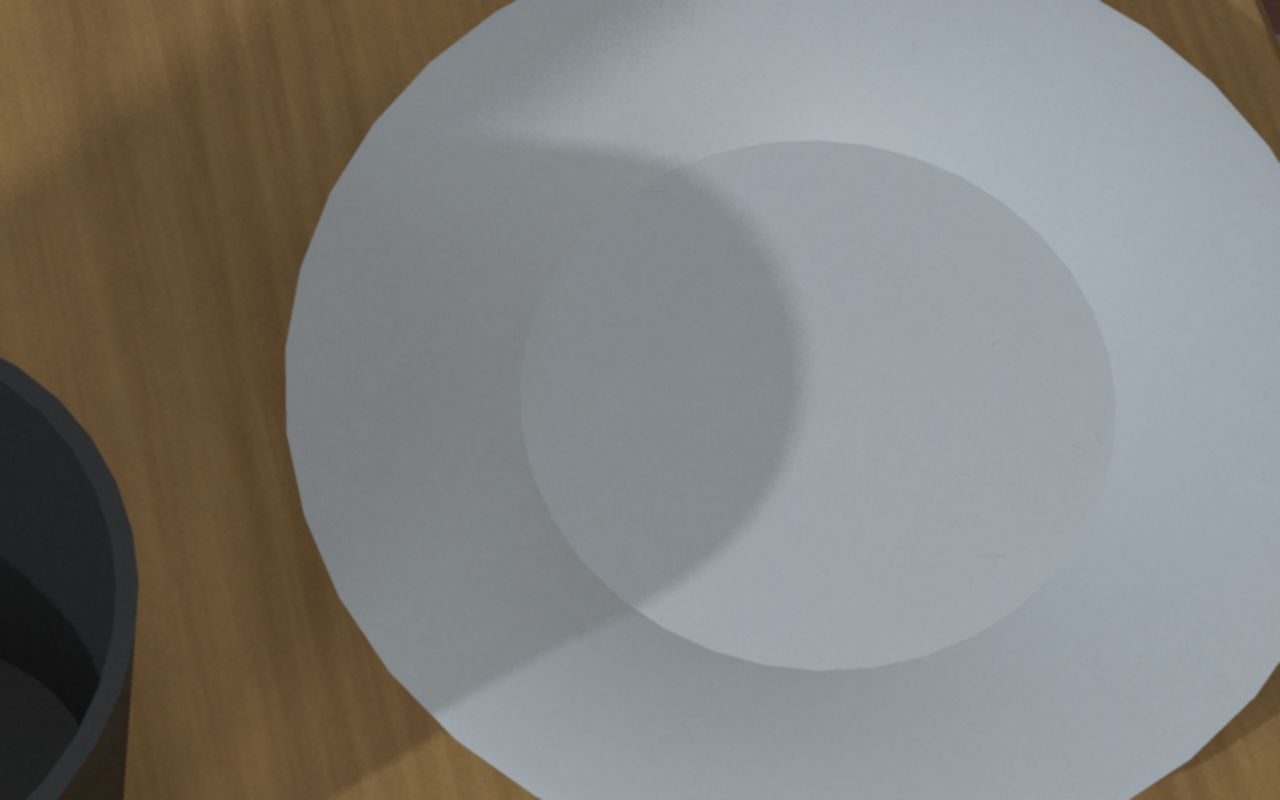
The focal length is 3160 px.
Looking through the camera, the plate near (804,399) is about twenty-one inches away.
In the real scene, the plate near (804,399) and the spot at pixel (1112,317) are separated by two inches, point to point.
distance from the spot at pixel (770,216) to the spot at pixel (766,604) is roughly three inches
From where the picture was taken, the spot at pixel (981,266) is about twenty-one inches away.
